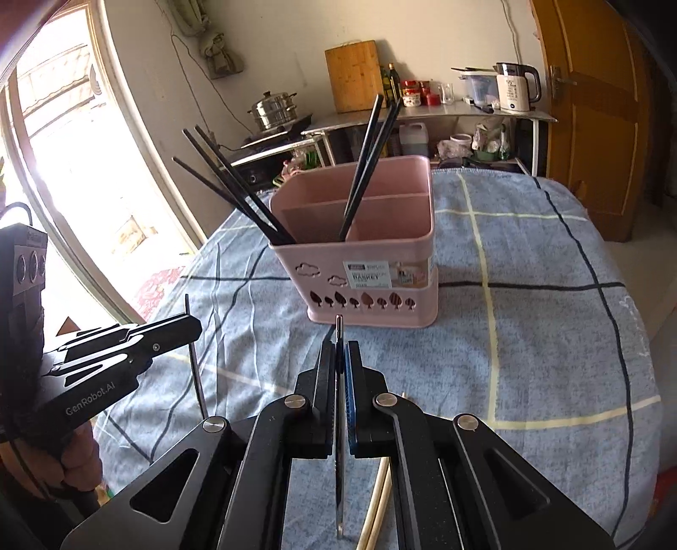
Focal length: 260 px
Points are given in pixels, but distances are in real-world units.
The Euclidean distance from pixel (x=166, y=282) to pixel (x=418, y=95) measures 235.5cm.
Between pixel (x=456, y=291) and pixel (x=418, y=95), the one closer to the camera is pixel (x=456, y=291).
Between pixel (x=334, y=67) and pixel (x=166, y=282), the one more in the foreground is pixel (x=334, y=67).
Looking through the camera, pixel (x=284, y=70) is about 121.1cm away.
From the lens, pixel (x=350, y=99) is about 123.3cm away.
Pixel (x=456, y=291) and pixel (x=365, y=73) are 143.9cm apart.
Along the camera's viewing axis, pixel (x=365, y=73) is 109.1cm out.
